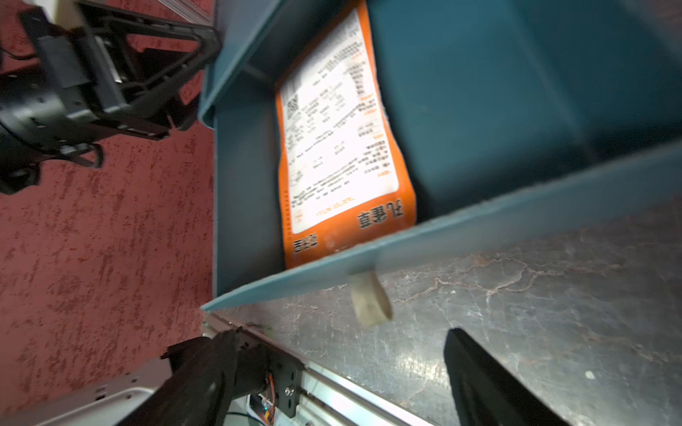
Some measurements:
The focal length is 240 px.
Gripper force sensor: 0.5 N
<question>How far does the camera sit from the orange seed bag @ (343, 148) (centimeters)?</question>
<answer>It's roughly 16 cm from the lens.</answer>
<question>In the image from the wrist camera, what shift lines the gripper up on the orange seed bag @ (343, 148) (centimeters)?</question>
<answer>0 cm right and 5 cm up to line up with the orange seed bag @ (343, 148).</answer>
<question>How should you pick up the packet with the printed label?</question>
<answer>Grip an edge gently, without tearing it</answer>
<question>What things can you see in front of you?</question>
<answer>I can see an orange and white packet in a blue-teal bin, another robot arm's gripper, a dark marbled surface and a reddish floor.</answer>
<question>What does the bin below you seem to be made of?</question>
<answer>Smooth, rigid plastic</answer>
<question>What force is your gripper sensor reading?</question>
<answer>My gripper force sensor reads 0.5 N.</answer>
